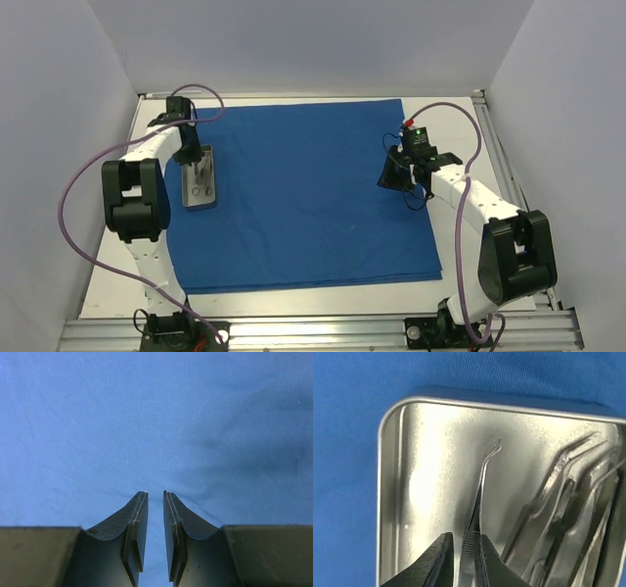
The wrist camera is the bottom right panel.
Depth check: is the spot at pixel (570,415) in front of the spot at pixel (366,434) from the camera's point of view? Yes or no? Yes
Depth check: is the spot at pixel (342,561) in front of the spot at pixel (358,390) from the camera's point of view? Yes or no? No
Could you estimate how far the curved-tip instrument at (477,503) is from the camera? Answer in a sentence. It's 152 mm away.
